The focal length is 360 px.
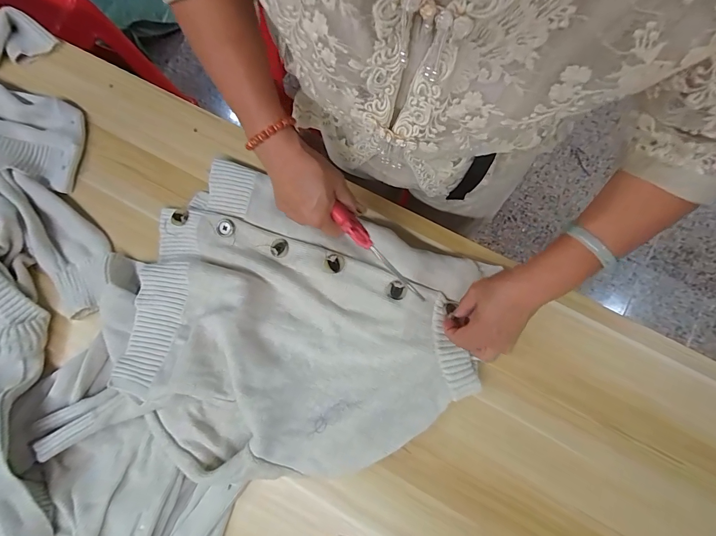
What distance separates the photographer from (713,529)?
0.419 m

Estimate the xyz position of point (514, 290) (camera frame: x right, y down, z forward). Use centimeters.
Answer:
(16.8, 2.4, 38.2)

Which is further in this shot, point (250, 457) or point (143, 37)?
point (143, 37)

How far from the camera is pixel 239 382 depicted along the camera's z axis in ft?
1.404

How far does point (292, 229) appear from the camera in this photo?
20.46 inches

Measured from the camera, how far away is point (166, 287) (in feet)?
1.609

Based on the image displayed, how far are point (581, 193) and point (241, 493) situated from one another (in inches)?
53.67

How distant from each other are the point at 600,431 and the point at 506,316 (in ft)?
0.803

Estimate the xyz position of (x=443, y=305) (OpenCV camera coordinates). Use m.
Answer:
(0.117, 0.052, 0.487)

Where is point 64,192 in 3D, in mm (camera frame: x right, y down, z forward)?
(-461, -118, 560)

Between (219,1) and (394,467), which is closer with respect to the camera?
(219,1)

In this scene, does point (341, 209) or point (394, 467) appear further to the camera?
point (394, 467)

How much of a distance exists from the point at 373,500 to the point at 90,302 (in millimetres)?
487

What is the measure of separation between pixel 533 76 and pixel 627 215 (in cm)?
18.6

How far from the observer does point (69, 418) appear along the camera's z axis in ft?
1.466

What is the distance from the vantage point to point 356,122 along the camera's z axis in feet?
1.089

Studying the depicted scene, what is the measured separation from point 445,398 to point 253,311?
270 millimetres

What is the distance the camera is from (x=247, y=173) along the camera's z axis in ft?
1.781

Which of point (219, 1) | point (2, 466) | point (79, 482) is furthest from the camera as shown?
point (79, 482)

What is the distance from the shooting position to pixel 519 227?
1.244 meters

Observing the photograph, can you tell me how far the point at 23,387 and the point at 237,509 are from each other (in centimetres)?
32.4

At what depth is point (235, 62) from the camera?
0.334 meters

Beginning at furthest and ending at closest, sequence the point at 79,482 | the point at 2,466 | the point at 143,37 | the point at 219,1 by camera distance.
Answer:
1. the point at 143,37
2. the point at 79,482
3. the point at 2,466
4. the point at 219,1
